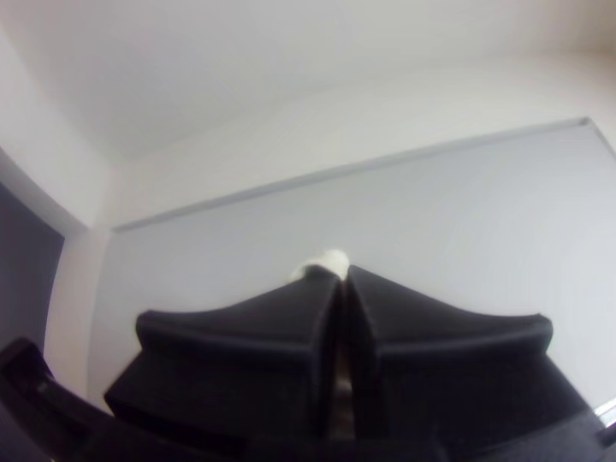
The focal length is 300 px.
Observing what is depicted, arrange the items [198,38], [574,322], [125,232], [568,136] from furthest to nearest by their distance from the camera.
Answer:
[125,232]
[198,38]
[568,136]
[574,322]

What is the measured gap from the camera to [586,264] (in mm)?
446

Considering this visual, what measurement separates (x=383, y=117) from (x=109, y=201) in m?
1.153

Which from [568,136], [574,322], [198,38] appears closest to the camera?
[574,322]

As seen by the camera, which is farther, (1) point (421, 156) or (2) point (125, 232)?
(2) point (125, 232)

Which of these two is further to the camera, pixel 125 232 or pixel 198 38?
pixel 125 232

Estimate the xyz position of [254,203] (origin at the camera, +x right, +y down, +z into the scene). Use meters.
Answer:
(-0.151, -0.076, 0.817)

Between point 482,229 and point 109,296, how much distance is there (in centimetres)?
115.3

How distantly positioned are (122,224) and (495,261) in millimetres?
1191

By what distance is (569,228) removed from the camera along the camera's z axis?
498 mm

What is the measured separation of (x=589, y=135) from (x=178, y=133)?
1.481 metres

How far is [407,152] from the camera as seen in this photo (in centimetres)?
72.0

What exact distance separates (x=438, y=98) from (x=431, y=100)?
24 mm

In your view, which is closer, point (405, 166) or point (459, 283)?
point (459, 283)

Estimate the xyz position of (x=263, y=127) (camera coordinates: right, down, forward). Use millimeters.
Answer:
(-156, -339, 933)

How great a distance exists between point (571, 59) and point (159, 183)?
173.9cm

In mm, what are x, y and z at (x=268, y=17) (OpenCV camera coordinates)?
(-141, -623, 700)

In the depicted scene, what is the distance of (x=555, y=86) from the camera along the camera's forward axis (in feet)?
2.138

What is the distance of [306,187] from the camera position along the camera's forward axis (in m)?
0.784

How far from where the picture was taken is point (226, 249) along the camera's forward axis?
2.539 feet

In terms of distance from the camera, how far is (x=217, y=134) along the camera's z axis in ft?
3.265

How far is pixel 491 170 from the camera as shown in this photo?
0.635 meters

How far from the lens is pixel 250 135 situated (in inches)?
36.80
